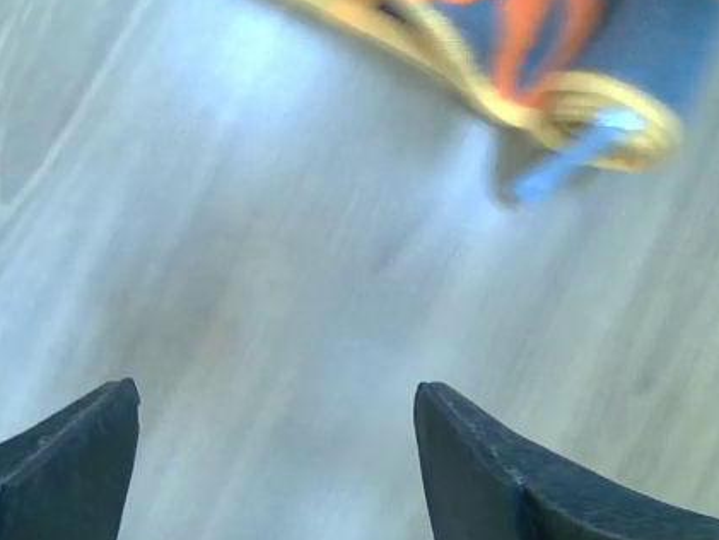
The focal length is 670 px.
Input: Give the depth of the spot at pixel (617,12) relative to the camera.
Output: 26.8 cm
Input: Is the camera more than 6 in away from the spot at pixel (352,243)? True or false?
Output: true
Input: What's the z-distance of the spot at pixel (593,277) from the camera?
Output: 30.9 cm
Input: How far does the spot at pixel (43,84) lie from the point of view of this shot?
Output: 25.9 cm
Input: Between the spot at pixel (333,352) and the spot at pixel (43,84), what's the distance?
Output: 15.9 cm
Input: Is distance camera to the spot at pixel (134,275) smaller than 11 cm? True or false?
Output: false
